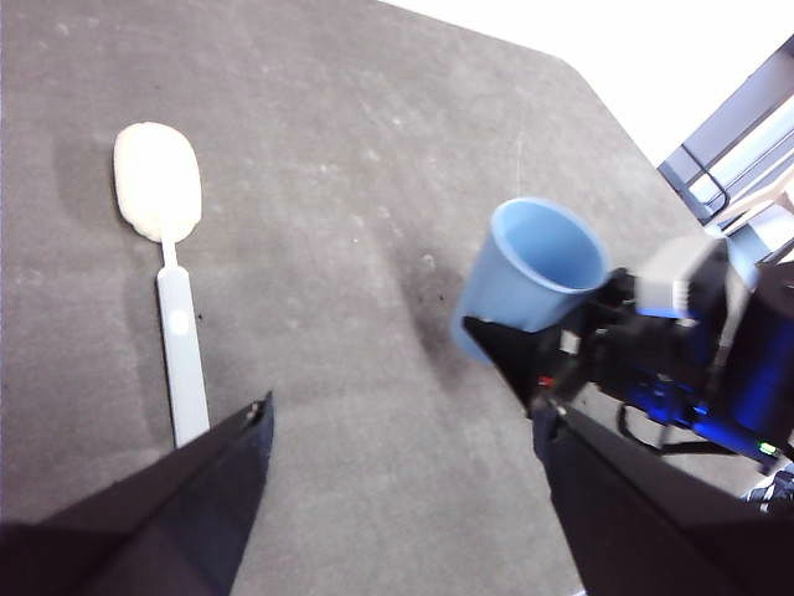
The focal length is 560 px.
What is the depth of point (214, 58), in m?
0.551
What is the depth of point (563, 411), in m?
0.117
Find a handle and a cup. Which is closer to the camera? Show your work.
Handle: at (180, 338), depth ≈ 34.3 cm
Cup: at (541, 260), depth ≈ 43.6 cm
Compare the depths: 34.3 < 43.6
Closer to the camera: handle
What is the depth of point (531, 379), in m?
0.366
